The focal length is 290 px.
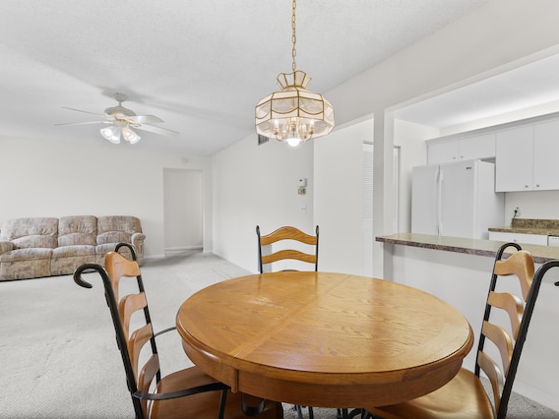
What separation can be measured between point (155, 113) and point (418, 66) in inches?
126

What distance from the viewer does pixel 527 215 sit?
3596 mm

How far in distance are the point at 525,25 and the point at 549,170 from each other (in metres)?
2.38

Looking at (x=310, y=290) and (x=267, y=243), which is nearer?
(x=310, y=290)

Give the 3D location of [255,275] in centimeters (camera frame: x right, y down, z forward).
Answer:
(-14, 39, 174)

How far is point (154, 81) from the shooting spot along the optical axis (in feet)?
9.51

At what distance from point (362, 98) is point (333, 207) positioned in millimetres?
1353

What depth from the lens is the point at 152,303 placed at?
11.4ft

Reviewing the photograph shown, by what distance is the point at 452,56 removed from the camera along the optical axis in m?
1.97

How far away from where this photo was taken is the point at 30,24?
201cm

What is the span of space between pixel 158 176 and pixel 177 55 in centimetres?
457

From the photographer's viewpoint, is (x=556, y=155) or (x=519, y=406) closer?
(x=519, y=406)

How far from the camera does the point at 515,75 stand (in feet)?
8.88

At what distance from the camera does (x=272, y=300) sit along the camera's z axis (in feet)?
4.19

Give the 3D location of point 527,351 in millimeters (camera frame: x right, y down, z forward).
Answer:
(1488, 854, 1718)

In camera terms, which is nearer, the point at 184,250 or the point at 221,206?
the point at 221,206

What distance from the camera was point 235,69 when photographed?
8.71 ft

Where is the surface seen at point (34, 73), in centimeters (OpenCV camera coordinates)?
(-222, -124, 274)

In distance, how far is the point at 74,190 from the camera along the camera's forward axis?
5.85 m

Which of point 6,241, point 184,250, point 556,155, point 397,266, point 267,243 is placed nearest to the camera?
point 267,243

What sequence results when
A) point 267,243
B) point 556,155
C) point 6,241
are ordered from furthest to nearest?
point 6,241 > point 556,155 > point 267,243

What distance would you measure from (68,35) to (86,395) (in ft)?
7.87

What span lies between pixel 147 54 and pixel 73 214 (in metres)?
4.73
